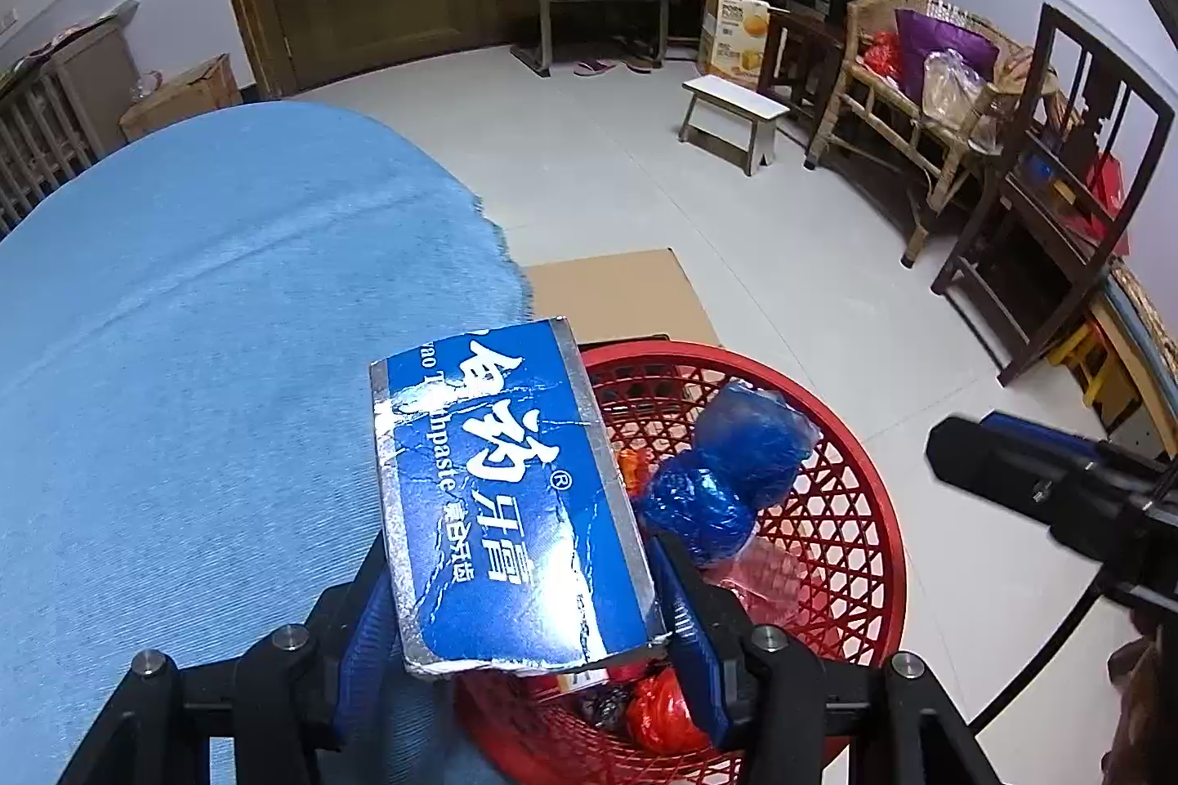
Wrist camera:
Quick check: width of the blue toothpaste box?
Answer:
Roughly 52mm.
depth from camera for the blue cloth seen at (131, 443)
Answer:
Roughly 194mm.
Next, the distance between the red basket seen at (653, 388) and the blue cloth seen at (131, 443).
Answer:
284mm
